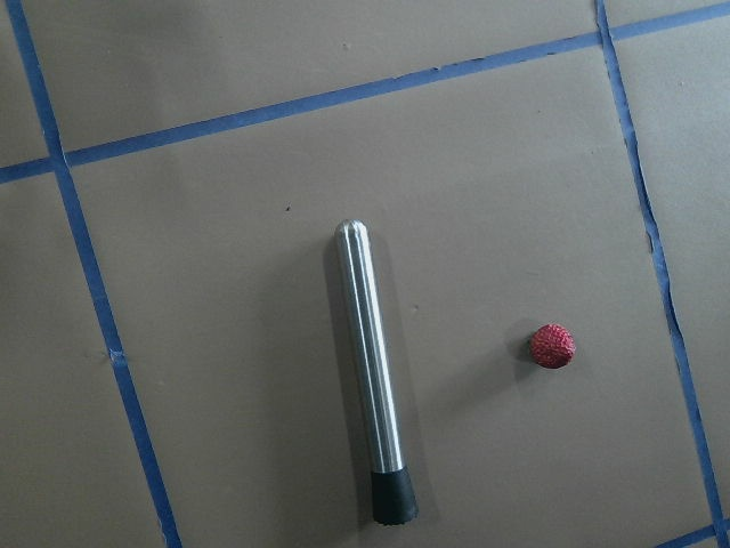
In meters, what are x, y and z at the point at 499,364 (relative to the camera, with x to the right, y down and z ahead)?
(0.099, 0.065, 0.394)

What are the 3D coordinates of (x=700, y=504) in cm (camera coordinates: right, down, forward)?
(26.7, 18.1, 41.9)

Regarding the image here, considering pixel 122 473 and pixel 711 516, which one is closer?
pixel 122 473

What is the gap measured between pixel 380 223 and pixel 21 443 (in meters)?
0.283

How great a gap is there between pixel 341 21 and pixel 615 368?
32.7cm

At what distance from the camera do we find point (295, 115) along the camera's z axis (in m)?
0.371

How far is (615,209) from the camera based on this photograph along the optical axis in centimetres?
40.5

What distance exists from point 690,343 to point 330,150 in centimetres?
31.6

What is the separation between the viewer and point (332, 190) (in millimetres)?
375

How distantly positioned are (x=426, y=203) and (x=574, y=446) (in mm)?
216

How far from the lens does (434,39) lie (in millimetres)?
384

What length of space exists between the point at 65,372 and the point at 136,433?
0.202ft

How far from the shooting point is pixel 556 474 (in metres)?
0.402

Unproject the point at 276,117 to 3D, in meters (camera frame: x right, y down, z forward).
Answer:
(-0.062, -0.111, 0.369)

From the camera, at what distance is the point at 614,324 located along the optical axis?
0.406m

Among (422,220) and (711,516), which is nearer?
(422,220)

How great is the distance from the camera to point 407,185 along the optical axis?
38.3cm

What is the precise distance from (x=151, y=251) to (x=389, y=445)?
8.21 inches

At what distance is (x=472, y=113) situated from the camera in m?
0.388

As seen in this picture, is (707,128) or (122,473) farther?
(707,128)

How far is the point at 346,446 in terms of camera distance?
379 mm
